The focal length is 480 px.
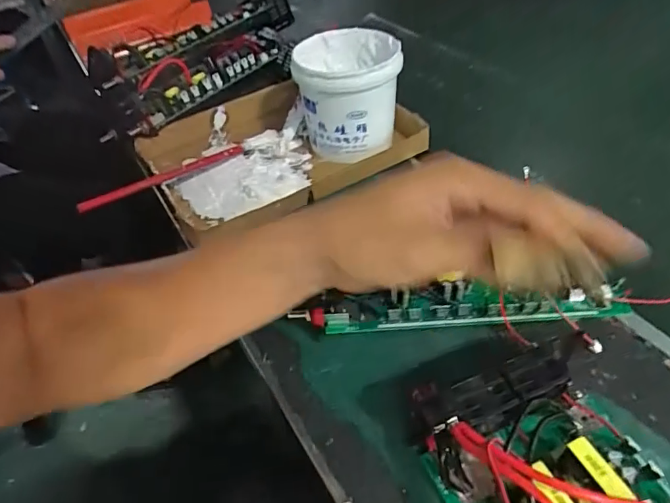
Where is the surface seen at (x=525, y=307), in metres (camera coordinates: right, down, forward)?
(0.159, 0.046, 0.403)

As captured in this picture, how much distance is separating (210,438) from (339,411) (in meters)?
0.889

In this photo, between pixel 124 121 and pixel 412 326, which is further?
pixel 124 121

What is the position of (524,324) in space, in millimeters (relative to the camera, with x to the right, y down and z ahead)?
(160, 62, 408)

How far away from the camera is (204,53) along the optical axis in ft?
2.315

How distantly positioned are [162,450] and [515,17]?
1.203 m

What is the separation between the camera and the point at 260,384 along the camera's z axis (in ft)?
3.950

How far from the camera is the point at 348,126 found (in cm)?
55.1

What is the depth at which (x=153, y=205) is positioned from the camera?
76.5cm

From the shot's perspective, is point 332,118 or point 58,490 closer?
point 332,118

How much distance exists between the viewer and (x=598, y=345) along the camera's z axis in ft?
1.246

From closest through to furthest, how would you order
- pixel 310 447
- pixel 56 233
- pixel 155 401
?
pixel 310 447 → pixel 56 233 → pixel 155 401

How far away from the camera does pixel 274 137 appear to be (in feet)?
2.048

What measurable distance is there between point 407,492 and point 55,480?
1.064 meters

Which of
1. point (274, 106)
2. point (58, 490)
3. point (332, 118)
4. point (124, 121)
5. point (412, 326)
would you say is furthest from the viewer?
point (58, 490)

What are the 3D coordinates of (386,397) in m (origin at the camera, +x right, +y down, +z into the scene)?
(0.040, 0.112, 0.372)

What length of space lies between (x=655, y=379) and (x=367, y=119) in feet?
1.213

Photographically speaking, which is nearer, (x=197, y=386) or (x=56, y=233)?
(x=56, y=233)

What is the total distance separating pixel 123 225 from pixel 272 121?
0.314m

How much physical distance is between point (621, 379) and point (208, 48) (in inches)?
25.94

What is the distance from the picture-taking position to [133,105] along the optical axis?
60.4 cm

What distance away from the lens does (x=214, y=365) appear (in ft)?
3.999

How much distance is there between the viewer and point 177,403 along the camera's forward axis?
47.38 inches
